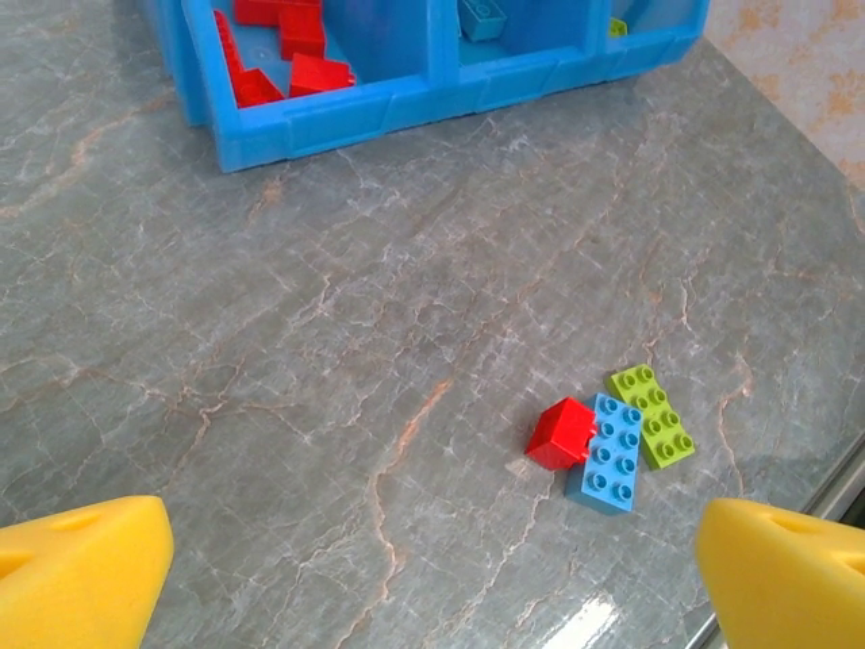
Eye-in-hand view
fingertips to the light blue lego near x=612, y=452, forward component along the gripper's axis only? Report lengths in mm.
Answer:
about 176 millimeters
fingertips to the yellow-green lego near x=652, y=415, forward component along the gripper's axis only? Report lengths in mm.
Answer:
about 213 millimeters
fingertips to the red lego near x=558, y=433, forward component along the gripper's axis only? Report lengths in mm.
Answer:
about 166 millimeters
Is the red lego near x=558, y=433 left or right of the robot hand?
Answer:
right
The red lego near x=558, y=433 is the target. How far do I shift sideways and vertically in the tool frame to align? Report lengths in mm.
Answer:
right by 68 millimeters; down by 106 millimeters
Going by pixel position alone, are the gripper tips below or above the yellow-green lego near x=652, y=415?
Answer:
below
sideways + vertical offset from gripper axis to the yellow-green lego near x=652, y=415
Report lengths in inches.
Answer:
right by 6 inches; down by 5 inches
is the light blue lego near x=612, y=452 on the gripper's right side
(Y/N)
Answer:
Y
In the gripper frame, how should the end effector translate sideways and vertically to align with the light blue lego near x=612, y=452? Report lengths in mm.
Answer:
right by 104 millimeters; down by 127 millimeters
